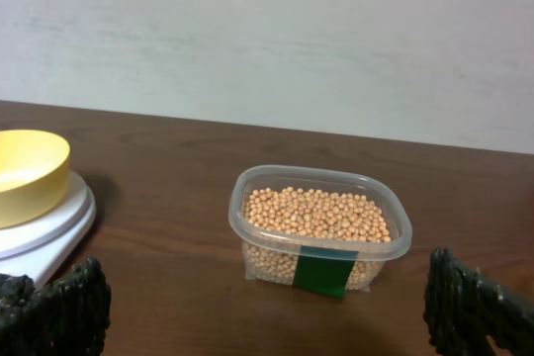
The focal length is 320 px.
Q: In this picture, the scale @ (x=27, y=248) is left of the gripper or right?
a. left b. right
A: a. left
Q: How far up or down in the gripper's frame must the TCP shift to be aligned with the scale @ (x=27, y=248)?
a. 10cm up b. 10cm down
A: b. 10cm down
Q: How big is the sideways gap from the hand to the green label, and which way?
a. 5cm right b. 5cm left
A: a. 5cm right
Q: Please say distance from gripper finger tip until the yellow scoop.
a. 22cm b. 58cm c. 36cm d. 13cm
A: c. 36cm
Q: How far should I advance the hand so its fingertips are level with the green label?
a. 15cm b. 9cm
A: a. 15cm
